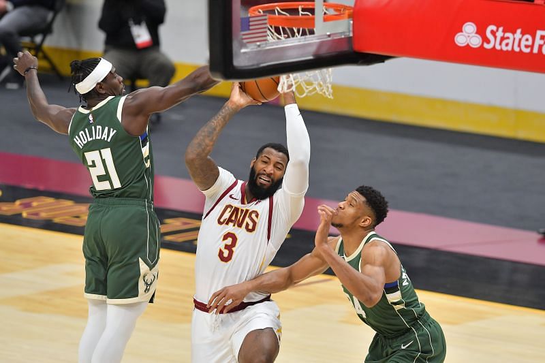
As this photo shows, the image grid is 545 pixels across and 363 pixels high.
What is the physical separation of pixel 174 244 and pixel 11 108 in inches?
373

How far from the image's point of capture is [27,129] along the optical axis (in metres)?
25.4

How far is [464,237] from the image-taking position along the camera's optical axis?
19297 mm

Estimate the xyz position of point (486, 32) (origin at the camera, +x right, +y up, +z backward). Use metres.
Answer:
(0.88, 0.61, -8.55)

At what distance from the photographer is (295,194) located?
11133 millimetres

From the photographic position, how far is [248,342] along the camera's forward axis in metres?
10.9

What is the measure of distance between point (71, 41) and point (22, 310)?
16706 millimetres

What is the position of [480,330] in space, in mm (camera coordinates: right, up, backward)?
(1486, -1066, -14883)

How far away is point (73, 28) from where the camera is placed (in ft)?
102

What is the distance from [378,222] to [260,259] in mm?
678

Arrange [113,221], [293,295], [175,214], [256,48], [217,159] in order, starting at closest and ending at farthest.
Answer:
[256,48] < [113,221] < [293,295] < [175,214] < [217,159]

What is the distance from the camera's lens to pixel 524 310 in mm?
15727

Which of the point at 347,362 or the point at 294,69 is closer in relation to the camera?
the point at 294,69

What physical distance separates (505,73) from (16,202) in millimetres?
8130

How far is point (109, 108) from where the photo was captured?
423 inches

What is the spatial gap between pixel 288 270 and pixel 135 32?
13.8 metres

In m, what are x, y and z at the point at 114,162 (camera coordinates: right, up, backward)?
(-0.82, 0.10, -10.80)

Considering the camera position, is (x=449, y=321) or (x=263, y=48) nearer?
(x=263, y=48)

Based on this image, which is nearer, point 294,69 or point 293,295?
point 294,69

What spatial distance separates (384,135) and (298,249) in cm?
837

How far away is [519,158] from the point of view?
81.2ft

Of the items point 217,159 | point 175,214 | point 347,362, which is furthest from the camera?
point 217,159

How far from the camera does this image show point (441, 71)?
26609 mm
